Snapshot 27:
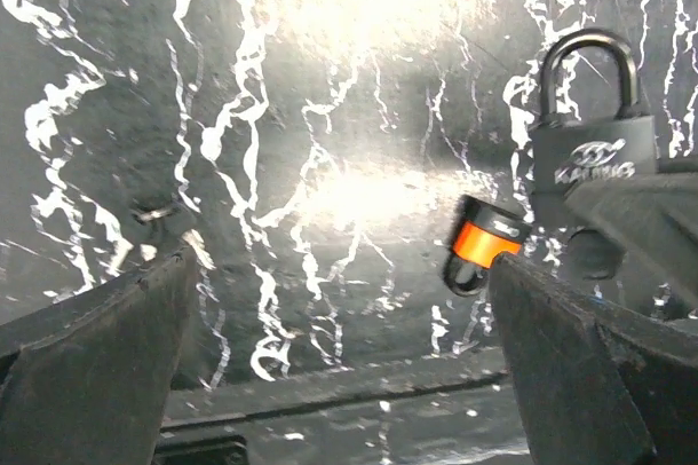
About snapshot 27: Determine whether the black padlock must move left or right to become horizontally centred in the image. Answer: left
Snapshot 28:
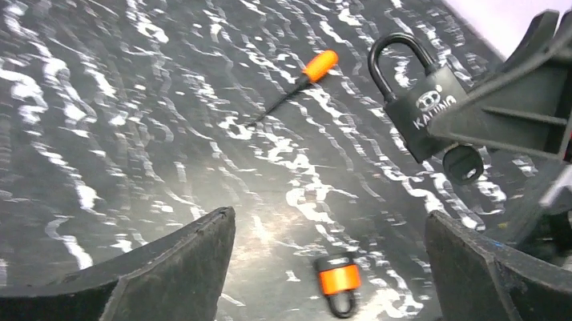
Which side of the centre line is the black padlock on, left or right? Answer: right
